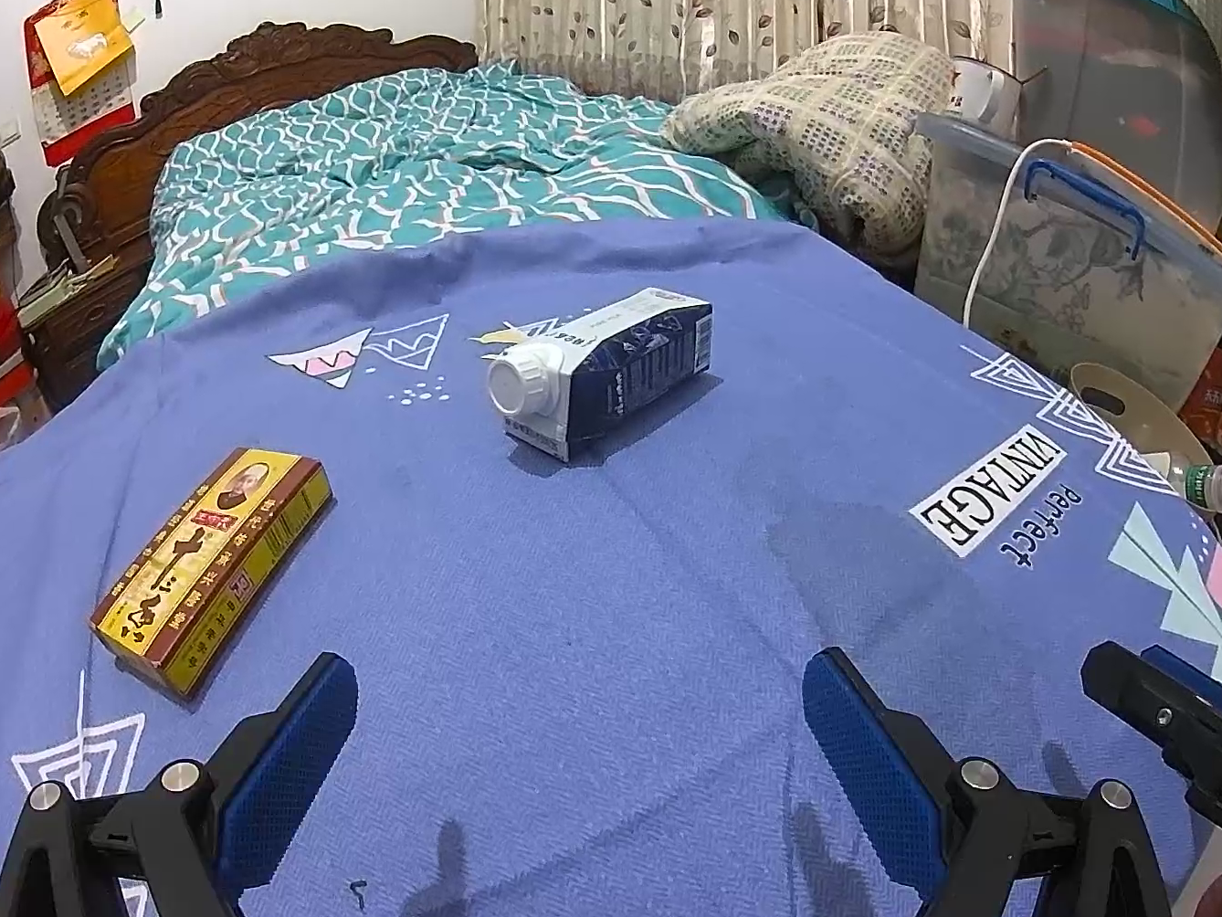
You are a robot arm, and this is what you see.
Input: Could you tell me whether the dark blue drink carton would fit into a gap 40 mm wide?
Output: no
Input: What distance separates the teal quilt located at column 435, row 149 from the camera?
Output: 1076 mm
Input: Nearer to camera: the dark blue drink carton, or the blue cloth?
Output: the blue cloth
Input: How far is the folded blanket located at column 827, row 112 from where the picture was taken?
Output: 550 mm
